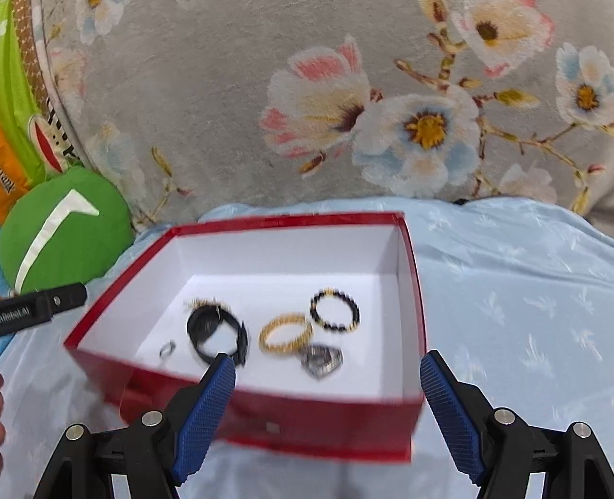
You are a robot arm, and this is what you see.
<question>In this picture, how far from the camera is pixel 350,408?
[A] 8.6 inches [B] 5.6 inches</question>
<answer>B</answer>
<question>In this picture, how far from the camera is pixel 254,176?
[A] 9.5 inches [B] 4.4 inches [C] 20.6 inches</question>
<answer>C</answer>
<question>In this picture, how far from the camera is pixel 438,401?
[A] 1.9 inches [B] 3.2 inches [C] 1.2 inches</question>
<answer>B</answer>
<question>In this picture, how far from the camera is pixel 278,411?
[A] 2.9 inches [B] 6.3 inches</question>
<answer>B</answer>
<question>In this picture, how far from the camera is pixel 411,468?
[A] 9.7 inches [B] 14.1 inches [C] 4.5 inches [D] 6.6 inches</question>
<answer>D</answer>
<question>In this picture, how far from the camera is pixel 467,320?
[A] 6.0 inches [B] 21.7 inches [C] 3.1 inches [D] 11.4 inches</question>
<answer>D</answer>
